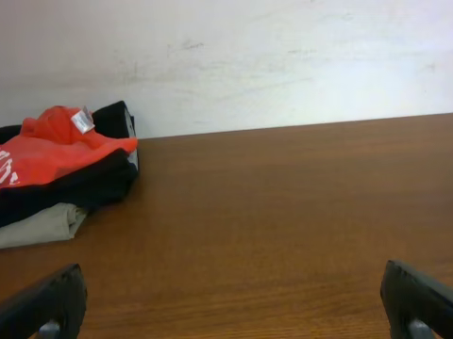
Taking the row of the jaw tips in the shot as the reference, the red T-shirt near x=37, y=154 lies above it.
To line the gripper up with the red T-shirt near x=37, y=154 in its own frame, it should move 268 millimeters left and 89 millimeters down.
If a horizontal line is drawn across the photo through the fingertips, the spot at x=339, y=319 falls below it.
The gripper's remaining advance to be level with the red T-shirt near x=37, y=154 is 304 millimeters.
